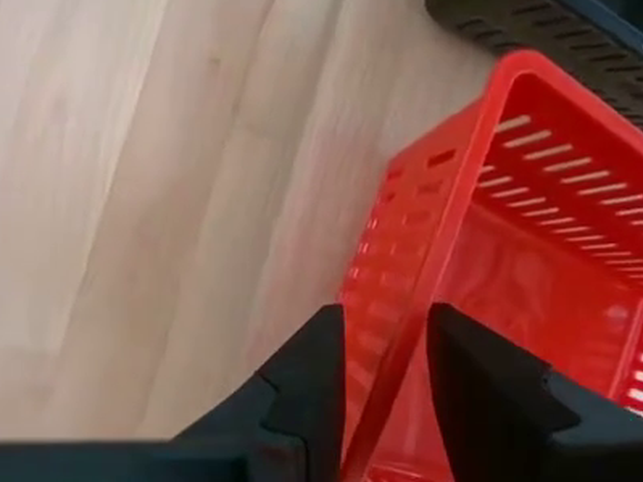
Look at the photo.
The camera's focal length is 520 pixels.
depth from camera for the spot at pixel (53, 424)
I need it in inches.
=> 9.6
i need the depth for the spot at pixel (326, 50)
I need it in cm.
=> 29.6
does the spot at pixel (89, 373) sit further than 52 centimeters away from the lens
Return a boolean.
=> False
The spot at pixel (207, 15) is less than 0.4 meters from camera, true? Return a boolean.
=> True
